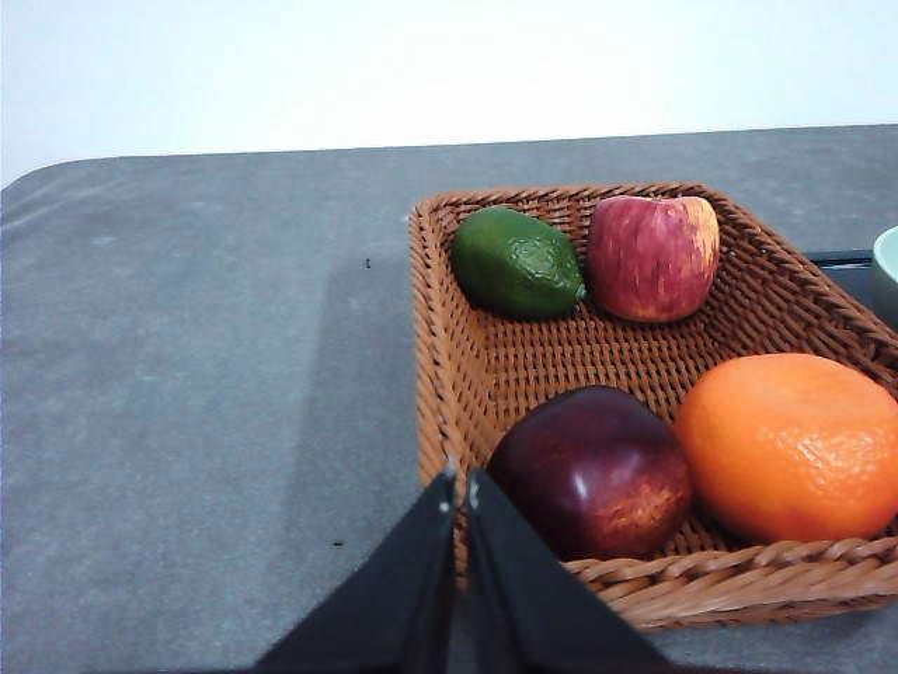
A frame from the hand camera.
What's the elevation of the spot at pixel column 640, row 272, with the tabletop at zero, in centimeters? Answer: 5.4 cm
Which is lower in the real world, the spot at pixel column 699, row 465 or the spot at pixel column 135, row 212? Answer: The spot at pixel column 135, row 212
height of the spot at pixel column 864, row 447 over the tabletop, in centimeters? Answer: 6.9 cm
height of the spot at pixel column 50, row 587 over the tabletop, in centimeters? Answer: 0.0 cm
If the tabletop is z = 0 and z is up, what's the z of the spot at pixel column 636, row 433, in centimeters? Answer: 7.1 cm
